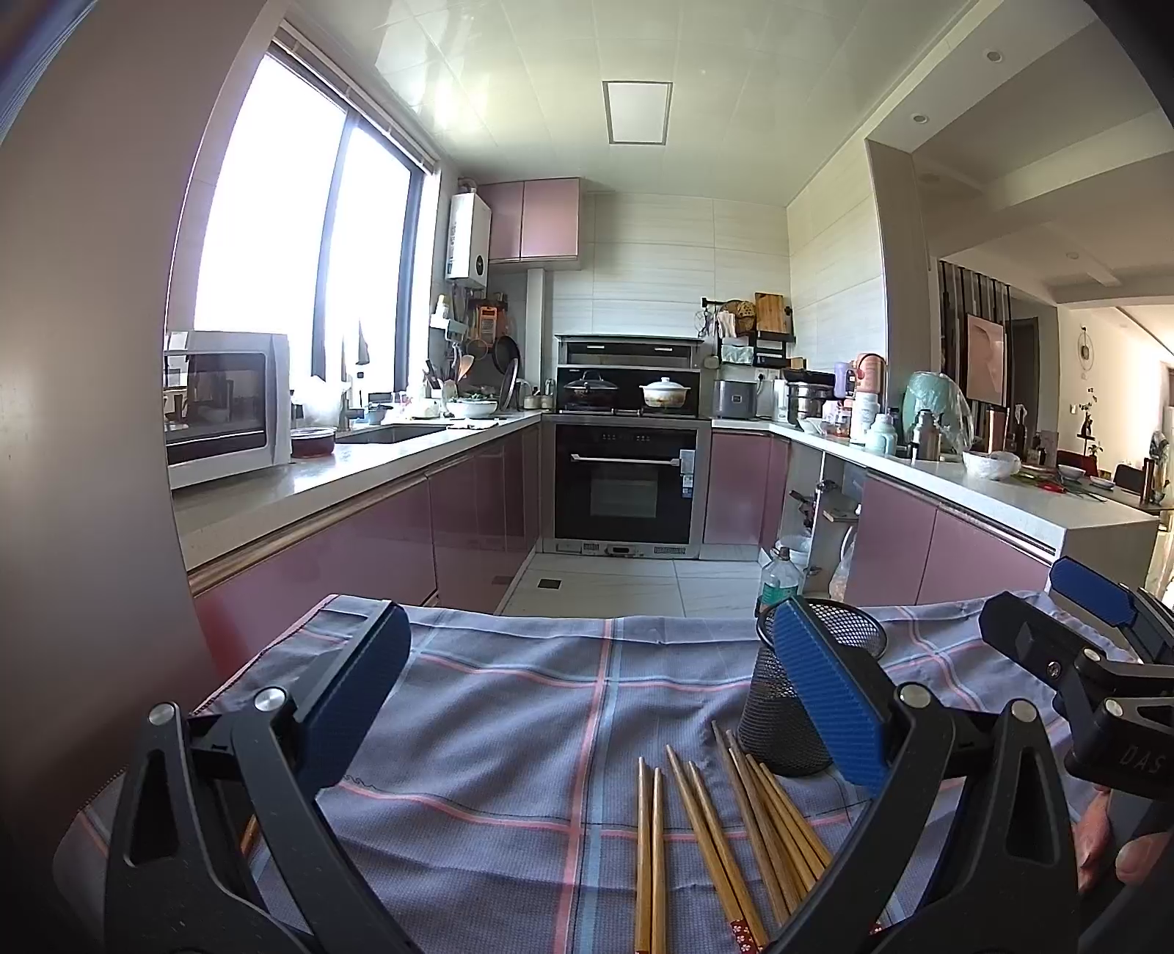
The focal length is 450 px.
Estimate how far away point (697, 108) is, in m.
1.536
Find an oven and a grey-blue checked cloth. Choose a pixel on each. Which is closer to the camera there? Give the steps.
Oven: pixel (624, 489), depth ≈ 246.4 cm
Grey-blue checked cloth: pixel (514, 734), depth ≈ 27.1 cm
Depths: 27.1 < 246.4
Closer: grey-blue checked cloth
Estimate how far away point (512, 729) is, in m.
0.278
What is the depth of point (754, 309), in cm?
267.2
